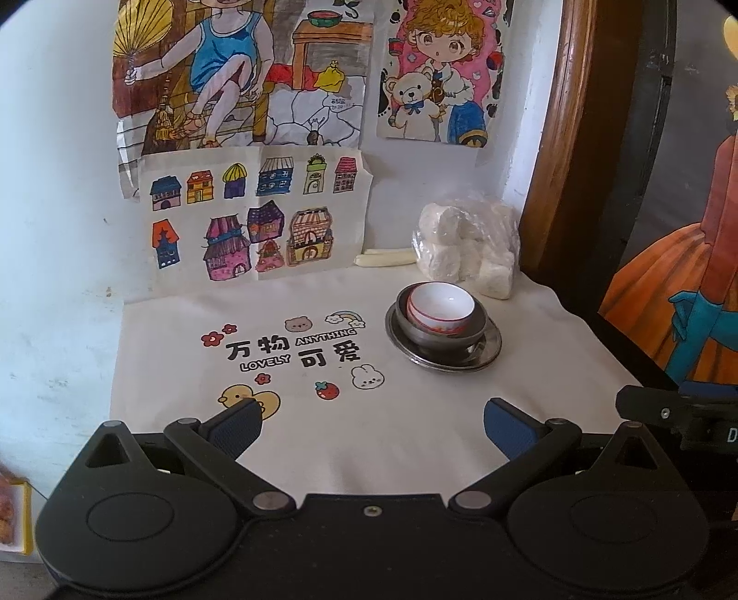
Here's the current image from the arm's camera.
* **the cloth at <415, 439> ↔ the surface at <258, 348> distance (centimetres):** 23.6
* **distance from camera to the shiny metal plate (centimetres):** 43.1
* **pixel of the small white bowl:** <441, 307>
